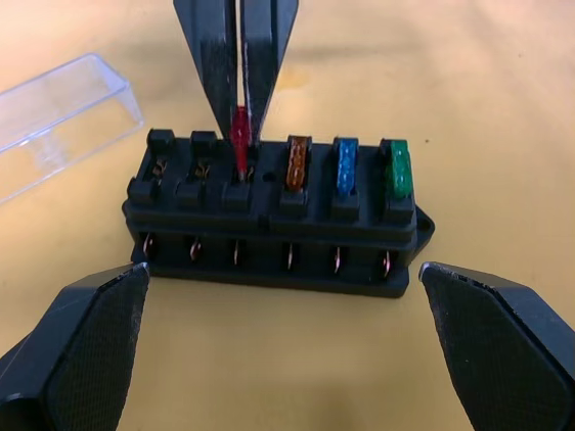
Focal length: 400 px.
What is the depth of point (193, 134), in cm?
13.4
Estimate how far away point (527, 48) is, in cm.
21.2
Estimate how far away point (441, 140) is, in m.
0.18
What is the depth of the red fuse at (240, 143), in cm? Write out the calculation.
Physical size ≈ 2.3 cm
Edges: (240, 106), (240, 180)
Size in the image = 180 - 106 = 74 px
Depth = focal length · physical size / size in the image = 400 · 2.3 / 74 = 12.4 cm
